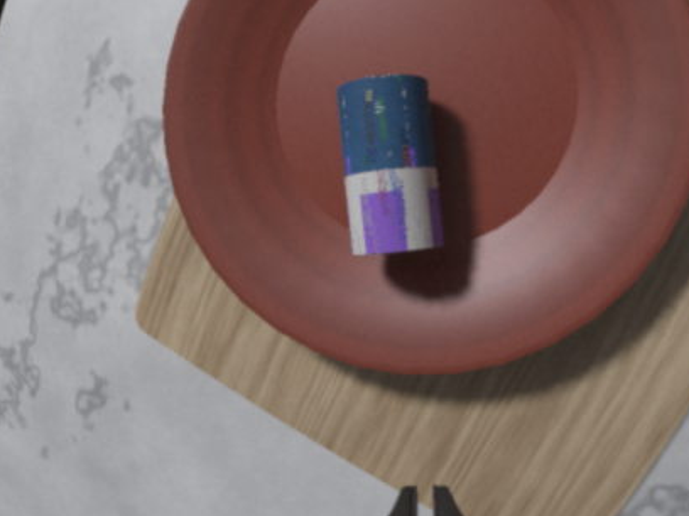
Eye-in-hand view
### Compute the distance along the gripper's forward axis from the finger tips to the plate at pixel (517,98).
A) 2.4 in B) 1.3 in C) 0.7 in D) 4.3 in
D

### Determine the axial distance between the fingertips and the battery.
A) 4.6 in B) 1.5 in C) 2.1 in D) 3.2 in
D

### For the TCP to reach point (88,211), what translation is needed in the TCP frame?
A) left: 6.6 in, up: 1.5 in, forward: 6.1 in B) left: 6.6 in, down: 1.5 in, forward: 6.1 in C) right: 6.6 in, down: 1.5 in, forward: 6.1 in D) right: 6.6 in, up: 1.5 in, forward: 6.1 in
A

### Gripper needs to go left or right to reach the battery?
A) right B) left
B

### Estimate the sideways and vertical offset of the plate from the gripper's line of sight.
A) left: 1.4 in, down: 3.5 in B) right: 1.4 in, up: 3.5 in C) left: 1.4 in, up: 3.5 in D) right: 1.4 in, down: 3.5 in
B

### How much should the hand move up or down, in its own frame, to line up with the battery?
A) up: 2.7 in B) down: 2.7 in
A

